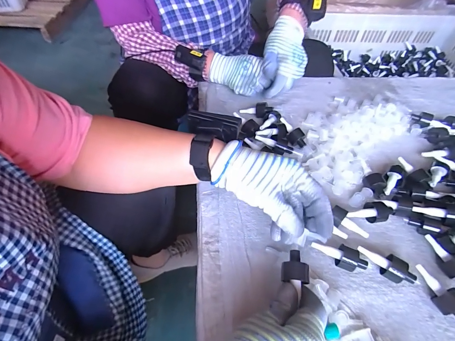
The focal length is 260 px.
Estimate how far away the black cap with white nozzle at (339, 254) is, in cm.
34.6
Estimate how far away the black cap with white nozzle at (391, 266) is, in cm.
34.2
